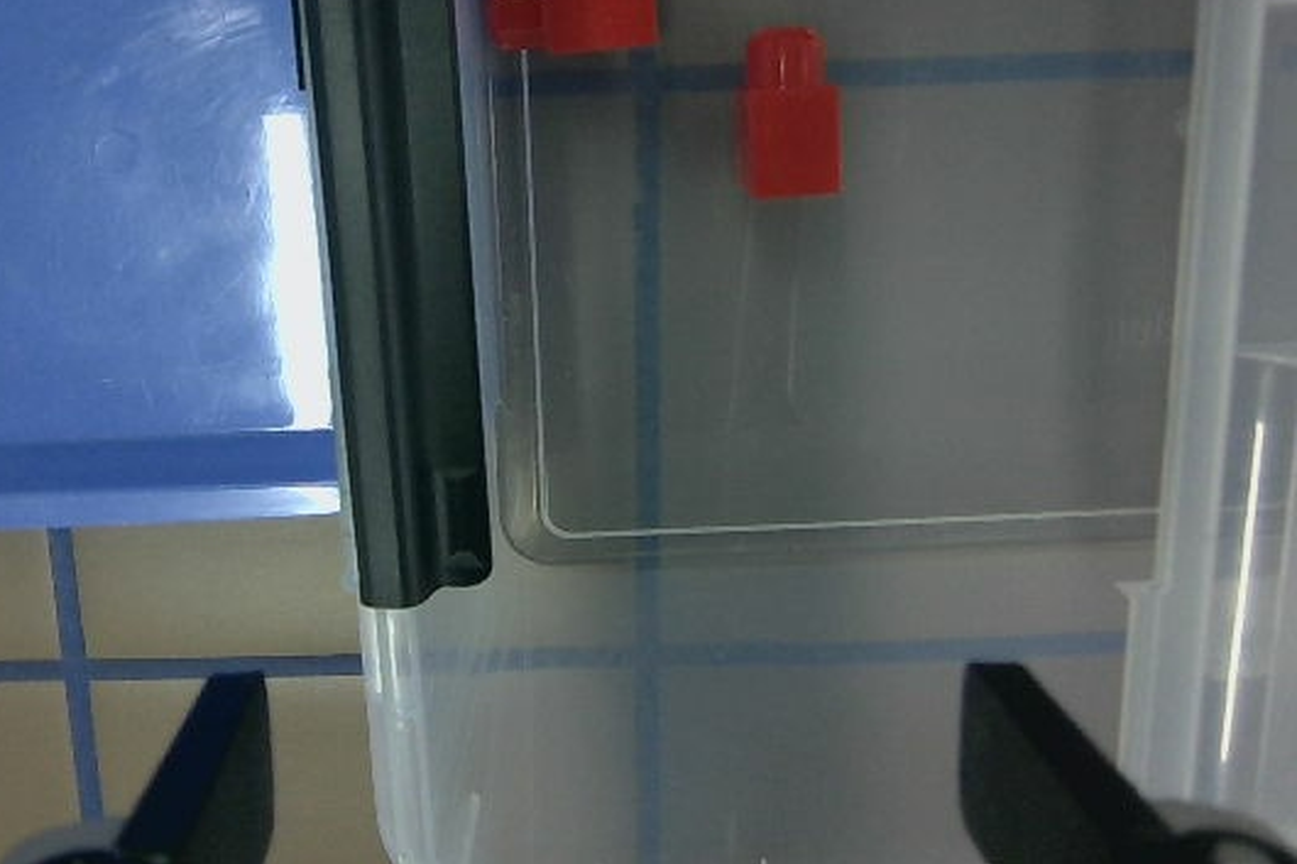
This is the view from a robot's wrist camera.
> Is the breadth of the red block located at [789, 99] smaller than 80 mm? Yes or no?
yes
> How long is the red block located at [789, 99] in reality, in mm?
about 59 mm
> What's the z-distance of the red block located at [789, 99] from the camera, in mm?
about 394 mm
